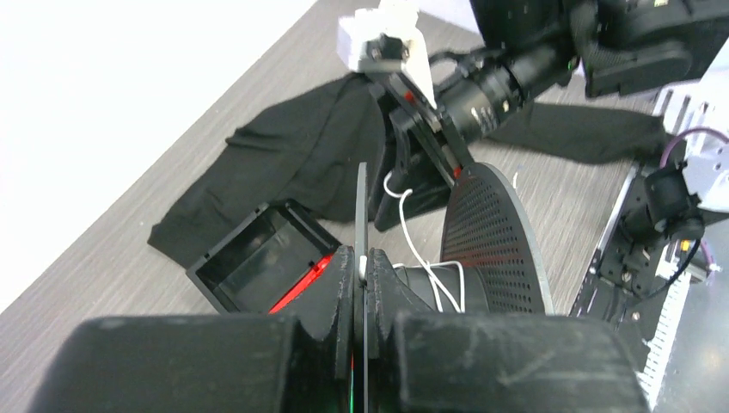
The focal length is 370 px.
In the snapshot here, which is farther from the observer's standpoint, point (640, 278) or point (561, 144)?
point (561, 144)

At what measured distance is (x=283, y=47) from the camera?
76.5cm

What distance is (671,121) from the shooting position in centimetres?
65.1

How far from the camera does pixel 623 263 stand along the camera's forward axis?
541 millimetres

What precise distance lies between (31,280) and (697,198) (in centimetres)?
92.5

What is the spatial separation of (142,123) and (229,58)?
8.41 inches

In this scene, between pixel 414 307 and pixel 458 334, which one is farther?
pixel 414 307

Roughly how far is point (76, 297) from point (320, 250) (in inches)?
14.75

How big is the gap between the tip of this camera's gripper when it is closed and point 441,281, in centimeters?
5.5

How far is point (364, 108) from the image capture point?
0.61 meters

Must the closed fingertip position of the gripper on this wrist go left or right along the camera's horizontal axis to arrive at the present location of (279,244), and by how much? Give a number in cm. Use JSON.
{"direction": "left", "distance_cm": 12.9}

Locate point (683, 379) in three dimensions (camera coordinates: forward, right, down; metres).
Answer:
(0.482, 0.419, 0.223)

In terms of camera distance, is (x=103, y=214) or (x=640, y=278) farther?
(x=103, y=214)

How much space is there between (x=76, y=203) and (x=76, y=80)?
20.2cm

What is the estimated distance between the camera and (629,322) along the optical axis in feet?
1.68

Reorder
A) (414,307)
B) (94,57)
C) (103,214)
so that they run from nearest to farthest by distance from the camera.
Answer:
(414,307) < (94,57) < (103,214)

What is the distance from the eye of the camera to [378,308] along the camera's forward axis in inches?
3.25

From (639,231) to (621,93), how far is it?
372mm

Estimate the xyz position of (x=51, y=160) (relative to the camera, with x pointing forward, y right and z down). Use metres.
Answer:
(0.537, -0.458, -0.071)

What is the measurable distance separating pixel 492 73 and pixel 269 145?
17.43 inches

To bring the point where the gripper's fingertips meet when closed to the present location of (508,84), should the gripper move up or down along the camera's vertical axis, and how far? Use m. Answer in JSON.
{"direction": "up", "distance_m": 0.110}

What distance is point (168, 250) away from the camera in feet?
1.86

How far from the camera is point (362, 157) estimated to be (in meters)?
0.62

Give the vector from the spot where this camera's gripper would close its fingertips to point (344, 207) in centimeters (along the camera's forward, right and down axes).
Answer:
(44.2, -2.9, -1.9)

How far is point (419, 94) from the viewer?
26.2 centimetres

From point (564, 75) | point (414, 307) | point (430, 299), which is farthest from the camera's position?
point (564, 75)

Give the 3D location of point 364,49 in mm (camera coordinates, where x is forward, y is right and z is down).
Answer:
(232, 0, -100)
